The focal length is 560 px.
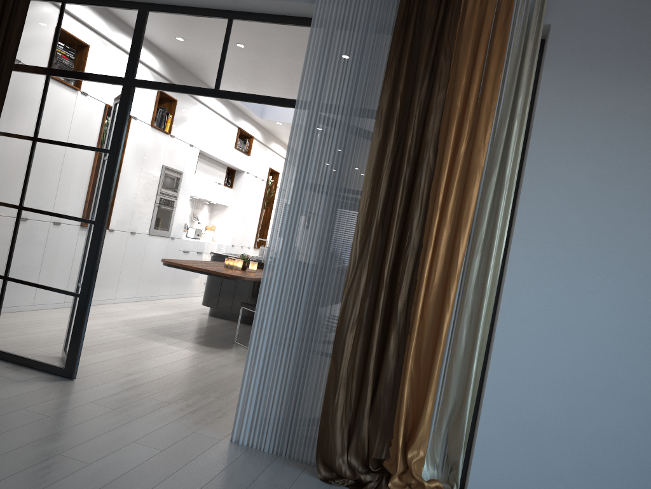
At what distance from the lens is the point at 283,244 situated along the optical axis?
3.39m

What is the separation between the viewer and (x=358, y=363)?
123 inches

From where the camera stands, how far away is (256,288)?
762cm

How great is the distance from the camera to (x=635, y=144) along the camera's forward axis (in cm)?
302

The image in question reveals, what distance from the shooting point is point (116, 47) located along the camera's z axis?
405 centimetres

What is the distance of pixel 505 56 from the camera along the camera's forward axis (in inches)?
124

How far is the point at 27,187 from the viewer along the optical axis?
413 cm

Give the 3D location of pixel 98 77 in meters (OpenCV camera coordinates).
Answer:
(-1.63, -1.09, 4.05)

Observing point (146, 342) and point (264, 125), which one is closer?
point (146, 342)

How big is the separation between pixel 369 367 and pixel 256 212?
895 centimetres

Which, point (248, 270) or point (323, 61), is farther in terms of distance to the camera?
point (248, 270)

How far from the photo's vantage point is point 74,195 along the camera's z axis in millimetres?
4036

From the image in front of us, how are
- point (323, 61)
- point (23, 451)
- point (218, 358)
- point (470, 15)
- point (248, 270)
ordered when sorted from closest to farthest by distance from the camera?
1. point (23, 451)
2. point (470, 15)
3. point (323, 61)
4. point (218, 358)
5. point (248, 270)

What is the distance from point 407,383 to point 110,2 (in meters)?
3.34

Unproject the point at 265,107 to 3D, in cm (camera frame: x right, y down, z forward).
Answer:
(-111, -225, 1038)

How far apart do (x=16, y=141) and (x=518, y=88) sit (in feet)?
11.6

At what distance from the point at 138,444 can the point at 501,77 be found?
9.29ft

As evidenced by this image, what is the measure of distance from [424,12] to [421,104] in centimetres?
54

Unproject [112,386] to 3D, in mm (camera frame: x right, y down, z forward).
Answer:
(-1495, 1095, 3950)

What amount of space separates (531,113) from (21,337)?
378cm

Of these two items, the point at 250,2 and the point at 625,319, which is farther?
the point at 250,2

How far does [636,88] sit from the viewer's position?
9.98 ft

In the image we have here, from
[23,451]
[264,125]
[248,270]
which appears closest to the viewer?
[23,451]
